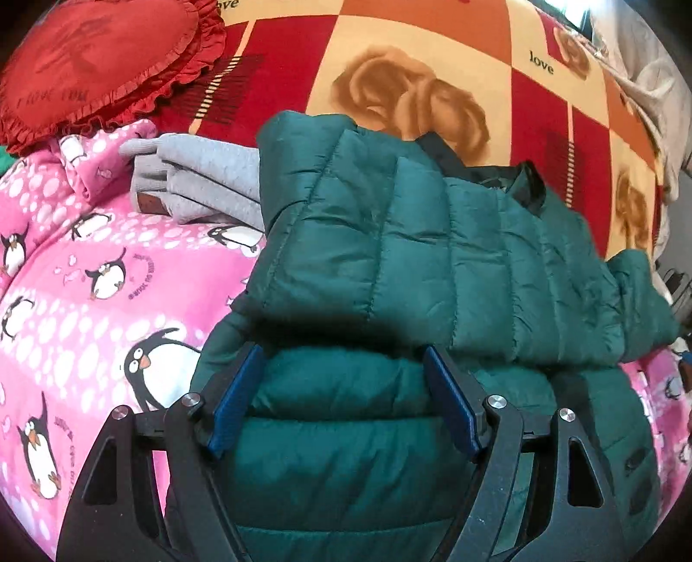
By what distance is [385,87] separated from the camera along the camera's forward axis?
0.253 m

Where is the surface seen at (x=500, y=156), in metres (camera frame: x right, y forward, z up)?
(0.206, 0.275, 0.166)

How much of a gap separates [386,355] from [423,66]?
0.343 meters

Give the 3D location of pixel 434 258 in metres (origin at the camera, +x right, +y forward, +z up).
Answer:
(0.053, 0.149, 0.015)

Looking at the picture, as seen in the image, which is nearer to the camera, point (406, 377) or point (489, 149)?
point (406, 377)

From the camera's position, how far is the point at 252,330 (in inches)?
4.80

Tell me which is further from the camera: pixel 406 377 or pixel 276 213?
pixel 276 213

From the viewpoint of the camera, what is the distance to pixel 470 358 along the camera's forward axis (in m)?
0.130

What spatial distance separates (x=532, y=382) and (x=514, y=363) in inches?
0.79

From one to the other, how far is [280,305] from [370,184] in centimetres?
9.9

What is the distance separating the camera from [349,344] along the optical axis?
127 mm

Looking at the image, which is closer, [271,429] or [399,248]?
[271,429]

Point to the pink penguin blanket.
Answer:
(87, 281)

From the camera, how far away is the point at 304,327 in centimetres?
12.4

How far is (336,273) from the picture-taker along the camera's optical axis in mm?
127

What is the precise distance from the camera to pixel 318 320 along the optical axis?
122 mm

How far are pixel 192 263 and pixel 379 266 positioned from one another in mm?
133

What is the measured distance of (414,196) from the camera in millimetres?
171

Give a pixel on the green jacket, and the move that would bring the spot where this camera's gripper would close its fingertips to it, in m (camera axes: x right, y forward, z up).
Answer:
(433, 260), offset (0.053, 0.017, 0.048)
